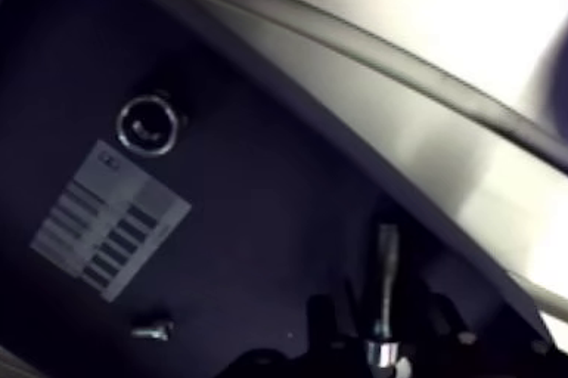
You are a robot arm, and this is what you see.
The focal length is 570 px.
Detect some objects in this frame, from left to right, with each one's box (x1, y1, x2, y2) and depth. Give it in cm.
silver metal bolt: [115, 92, 184, 158], 15.6 cm
small metal screw: [130, 320, 174, 341], 19.2 cm

